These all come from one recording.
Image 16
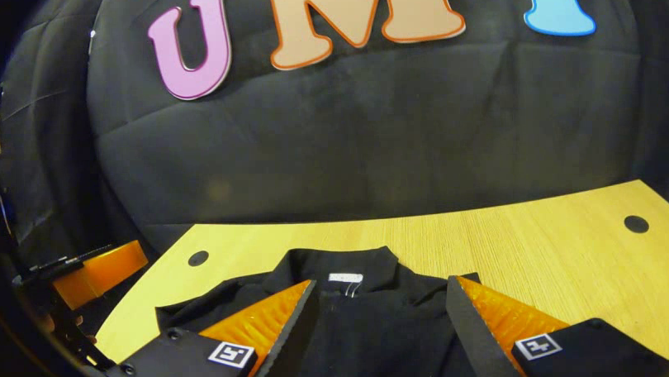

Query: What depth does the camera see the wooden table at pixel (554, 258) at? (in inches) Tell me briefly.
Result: Roughly 10.2 inches from the viewpoint.
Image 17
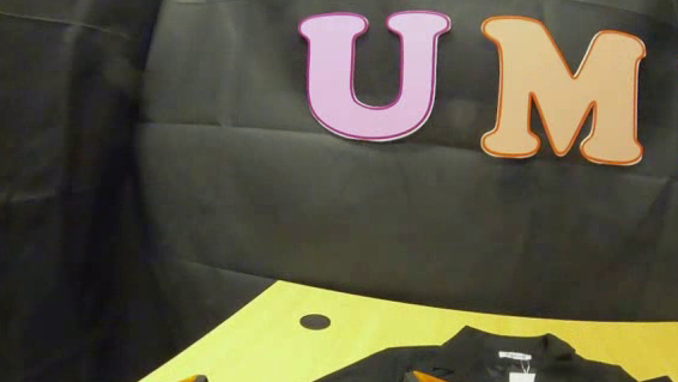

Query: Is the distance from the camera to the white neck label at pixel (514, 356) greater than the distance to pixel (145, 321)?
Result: no
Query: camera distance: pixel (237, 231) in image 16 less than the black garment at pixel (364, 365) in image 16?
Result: no
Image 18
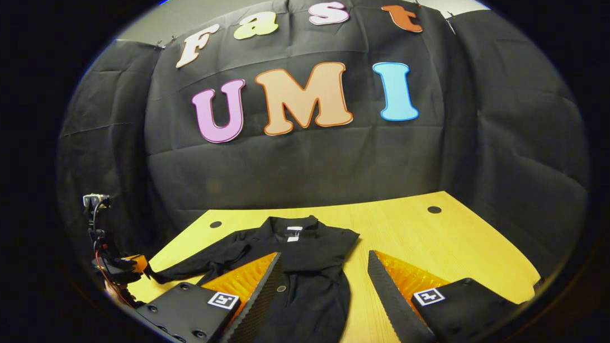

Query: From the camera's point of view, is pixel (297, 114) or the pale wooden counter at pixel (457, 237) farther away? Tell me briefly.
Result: Probably pixel (297, 114).
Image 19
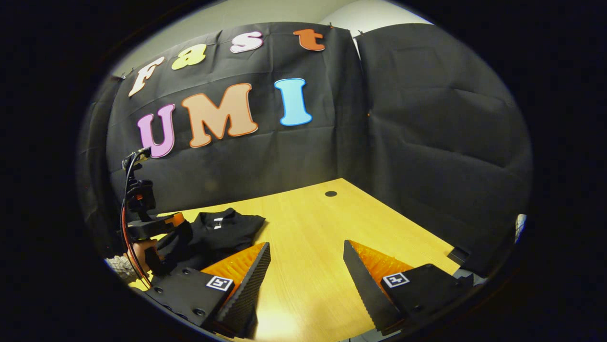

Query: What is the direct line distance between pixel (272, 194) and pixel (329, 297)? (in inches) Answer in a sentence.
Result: It's about 23.5 inches.
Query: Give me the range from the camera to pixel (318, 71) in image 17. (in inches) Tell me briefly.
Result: 28.3 inches or so.
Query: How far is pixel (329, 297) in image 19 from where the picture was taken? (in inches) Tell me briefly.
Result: Roughly 7.5 inches.
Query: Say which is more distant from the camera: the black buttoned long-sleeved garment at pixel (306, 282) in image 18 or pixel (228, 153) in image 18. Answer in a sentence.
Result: Pixel (228, 153) in image 18 is farther.
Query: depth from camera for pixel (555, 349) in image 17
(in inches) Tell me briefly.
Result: Approximately 17.9 inches.
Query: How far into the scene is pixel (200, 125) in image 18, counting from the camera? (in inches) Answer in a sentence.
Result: That's 28.8 inches.
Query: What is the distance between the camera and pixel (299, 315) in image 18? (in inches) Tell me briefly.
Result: 8.4 inches, roughly.
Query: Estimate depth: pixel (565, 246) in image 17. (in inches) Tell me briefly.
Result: 24.4 inches from the camera.
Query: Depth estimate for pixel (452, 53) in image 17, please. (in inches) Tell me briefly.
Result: Maybe 25.1 inches.
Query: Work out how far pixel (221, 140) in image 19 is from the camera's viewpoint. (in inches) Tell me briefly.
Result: About 26.6 inches from the camera.
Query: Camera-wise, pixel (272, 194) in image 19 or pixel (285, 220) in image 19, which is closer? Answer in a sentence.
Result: Pixel (285, 220) in image 19 is closer.
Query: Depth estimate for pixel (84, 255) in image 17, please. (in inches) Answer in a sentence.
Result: That's 24.6 inches.
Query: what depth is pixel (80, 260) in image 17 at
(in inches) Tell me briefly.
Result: Looks like 24.2 inches.
